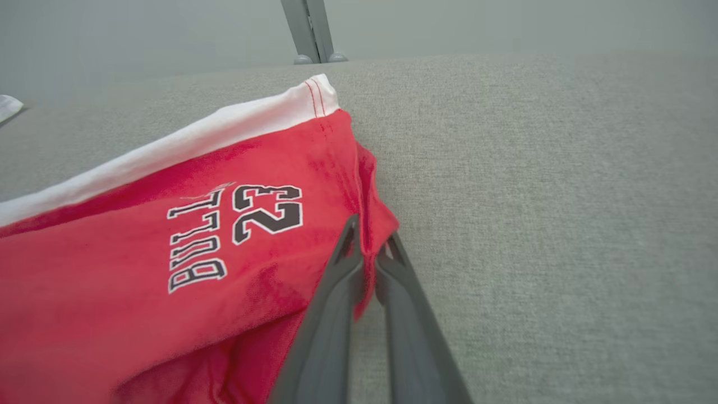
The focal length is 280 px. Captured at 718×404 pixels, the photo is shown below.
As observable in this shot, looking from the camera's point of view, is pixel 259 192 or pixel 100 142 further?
pixel 100 142

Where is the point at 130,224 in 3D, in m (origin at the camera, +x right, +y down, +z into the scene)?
(-0.109, 0.012, 0.131)

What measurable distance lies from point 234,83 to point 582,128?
11.22 inches

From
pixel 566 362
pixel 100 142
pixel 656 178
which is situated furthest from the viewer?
pixel 100 142

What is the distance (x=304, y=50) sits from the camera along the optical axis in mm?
550

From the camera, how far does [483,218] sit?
0.14 metres

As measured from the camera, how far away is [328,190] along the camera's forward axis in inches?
5.26

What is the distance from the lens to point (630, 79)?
0.659 ft

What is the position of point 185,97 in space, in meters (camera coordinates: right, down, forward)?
(-0.163, -0.097, 0.260)

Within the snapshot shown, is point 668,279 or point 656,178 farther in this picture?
point 656,178

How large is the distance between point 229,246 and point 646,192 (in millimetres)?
211

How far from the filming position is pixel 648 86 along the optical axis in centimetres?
19.5

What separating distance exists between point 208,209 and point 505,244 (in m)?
0.14

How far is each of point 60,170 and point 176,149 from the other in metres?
0.15

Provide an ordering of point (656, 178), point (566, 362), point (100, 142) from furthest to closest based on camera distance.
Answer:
1. point (100, 142)
2. point (656, 178)
3. point (566, 362)

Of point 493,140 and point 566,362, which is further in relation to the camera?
point 493,140

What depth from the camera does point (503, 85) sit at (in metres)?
0.21

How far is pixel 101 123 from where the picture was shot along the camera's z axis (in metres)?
0.26

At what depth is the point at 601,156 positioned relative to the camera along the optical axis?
15.9cm

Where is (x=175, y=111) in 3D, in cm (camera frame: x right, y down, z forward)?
(-16.2, -7.8, 24.3)

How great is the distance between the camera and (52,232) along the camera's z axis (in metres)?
0.13

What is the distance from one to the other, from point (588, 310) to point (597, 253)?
0.095 ft
